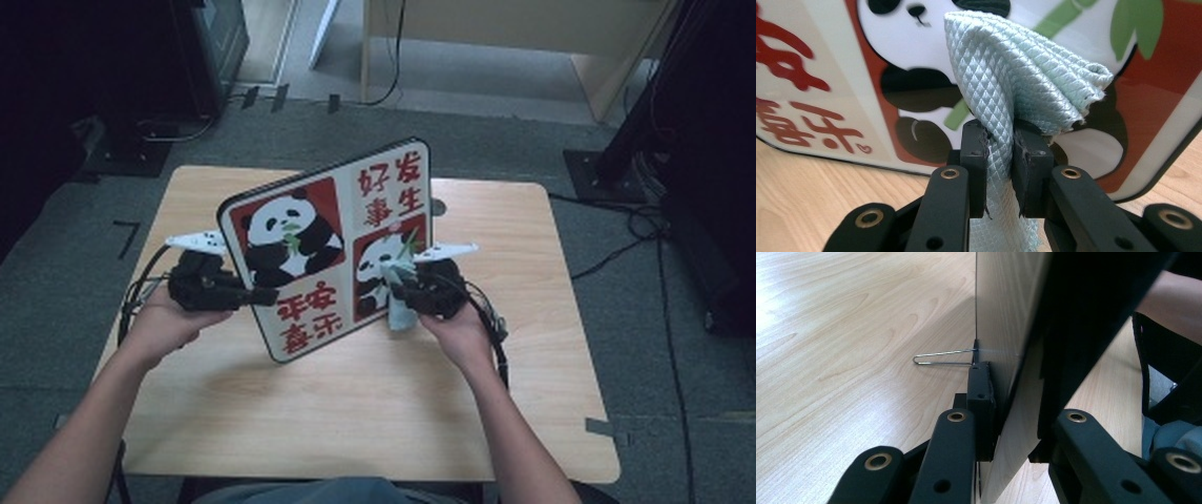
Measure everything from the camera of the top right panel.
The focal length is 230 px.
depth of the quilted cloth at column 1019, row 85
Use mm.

85 millimeters

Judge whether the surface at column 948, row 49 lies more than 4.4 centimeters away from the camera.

yes

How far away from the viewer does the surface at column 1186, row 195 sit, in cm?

14.3 centimeters

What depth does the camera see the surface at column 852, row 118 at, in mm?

143 millimeters

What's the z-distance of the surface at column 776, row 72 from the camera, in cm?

13.1 centimeters

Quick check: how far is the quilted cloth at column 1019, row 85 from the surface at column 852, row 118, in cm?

11.2 centimeters

